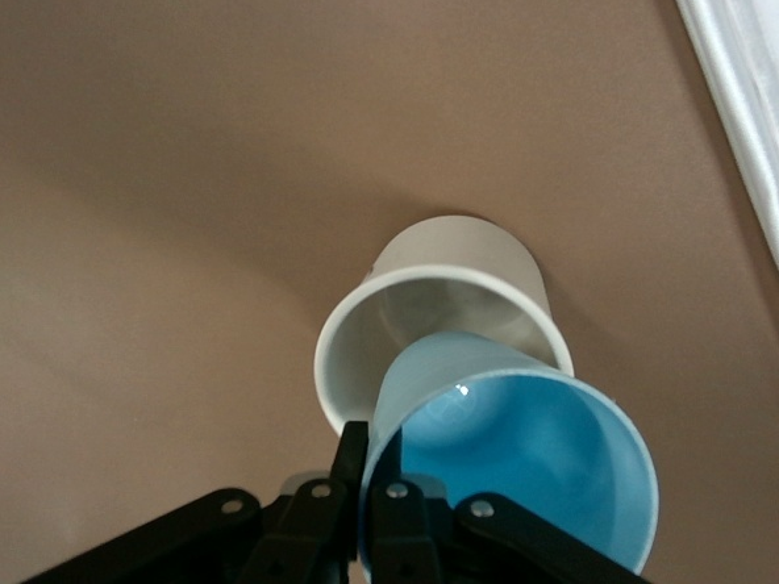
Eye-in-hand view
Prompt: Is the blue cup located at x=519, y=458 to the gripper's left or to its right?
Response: right

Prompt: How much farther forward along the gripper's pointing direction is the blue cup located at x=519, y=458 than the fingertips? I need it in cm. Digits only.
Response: 3.1

